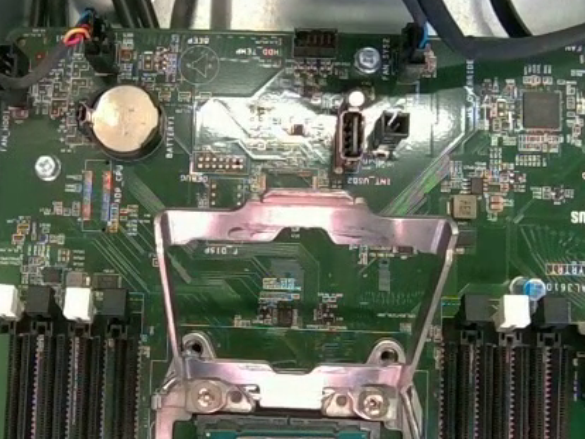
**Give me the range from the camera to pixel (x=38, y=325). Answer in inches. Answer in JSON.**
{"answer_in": 5.7}

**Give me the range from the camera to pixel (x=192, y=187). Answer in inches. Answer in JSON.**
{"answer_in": 6.5}

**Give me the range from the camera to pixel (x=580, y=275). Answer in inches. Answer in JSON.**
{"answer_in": 6.6}

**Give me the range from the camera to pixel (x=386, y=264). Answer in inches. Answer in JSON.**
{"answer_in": 6.5}

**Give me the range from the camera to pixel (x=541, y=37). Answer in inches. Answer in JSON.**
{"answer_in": 6.6}

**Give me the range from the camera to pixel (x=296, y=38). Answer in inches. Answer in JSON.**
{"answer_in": 6.7}

